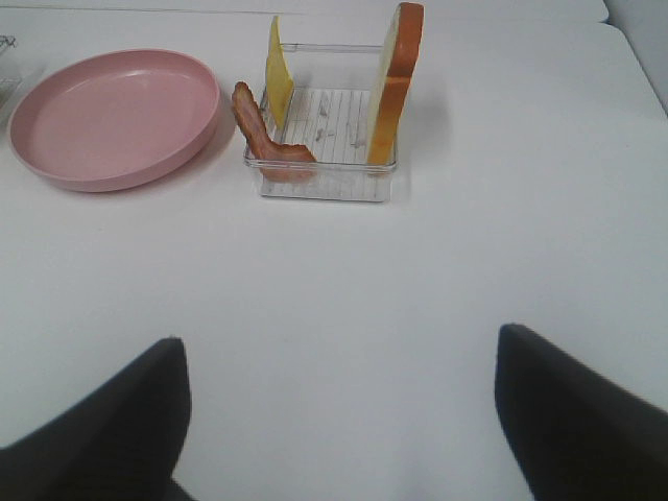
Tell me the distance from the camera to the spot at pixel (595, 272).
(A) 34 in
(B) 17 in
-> (B) 17 in
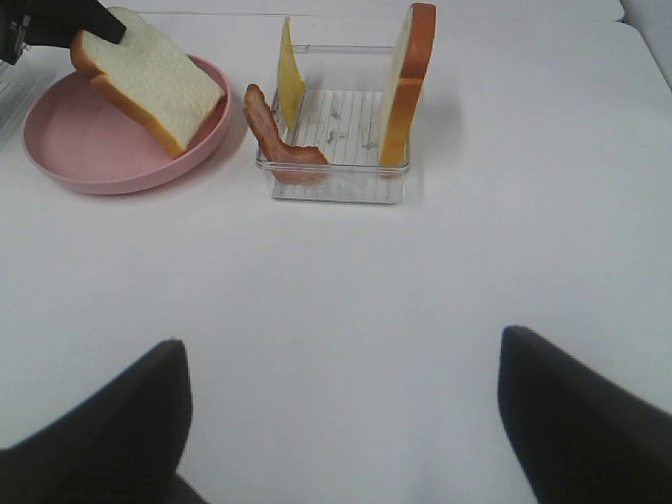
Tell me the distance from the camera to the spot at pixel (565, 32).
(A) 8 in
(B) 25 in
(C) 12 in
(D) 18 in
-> (B) 25 in
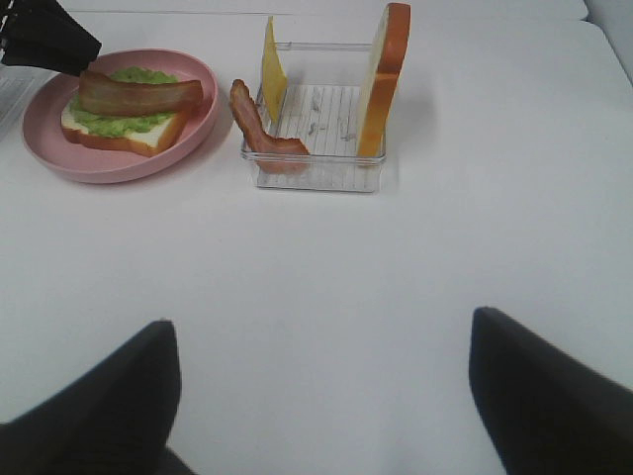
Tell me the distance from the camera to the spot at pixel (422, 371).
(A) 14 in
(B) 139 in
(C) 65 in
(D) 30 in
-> (A) 14 in
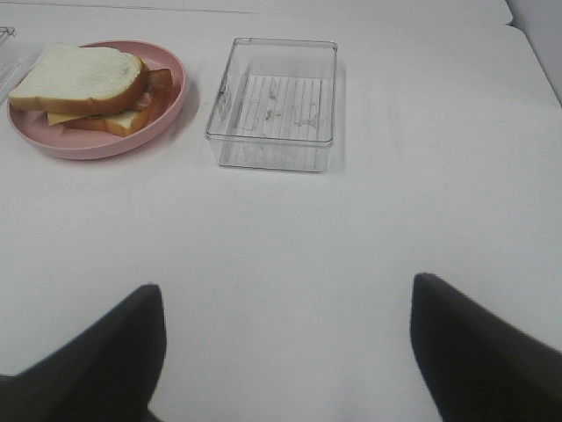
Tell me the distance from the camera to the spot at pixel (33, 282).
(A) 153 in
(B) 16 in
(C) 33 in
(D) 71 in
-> (B) 16 in
